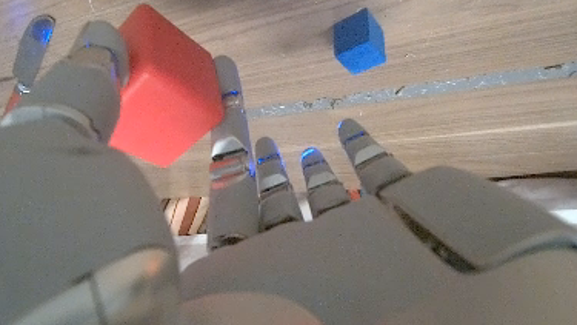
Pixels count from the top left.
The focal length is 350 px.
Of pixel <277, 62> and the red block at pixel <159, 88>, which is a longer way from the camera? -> Pixel <277, 62>
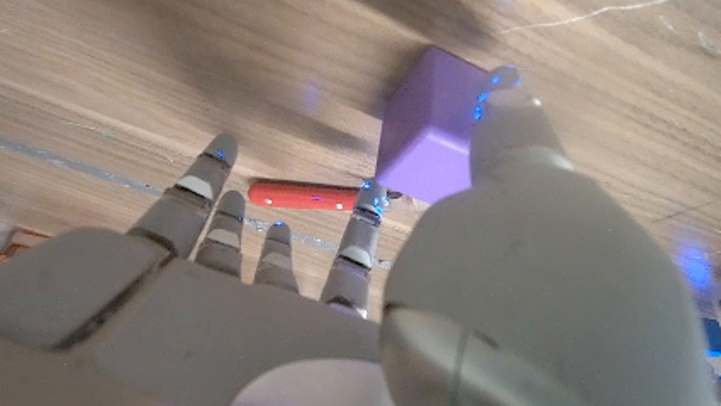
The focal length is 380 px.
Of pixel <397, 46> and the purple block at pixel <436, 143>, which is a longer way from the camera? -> Pixel <397, 46>
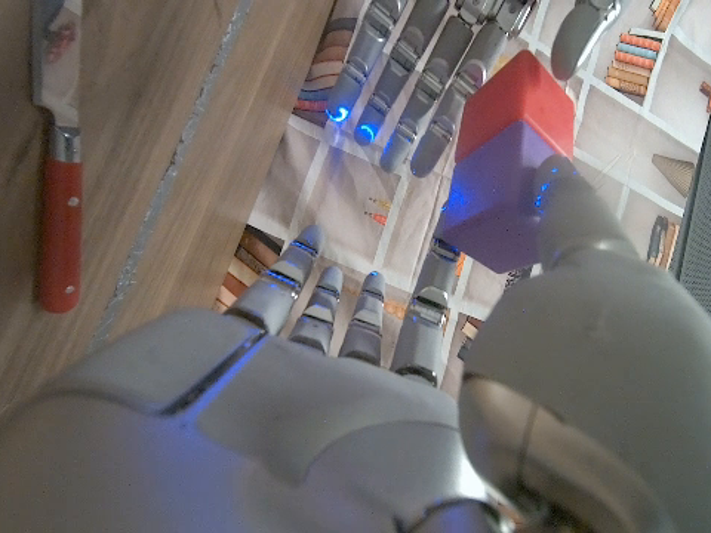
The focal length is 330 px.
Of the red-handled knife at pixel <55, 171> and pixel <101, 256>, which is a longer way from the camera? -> Pixel <101, 256>
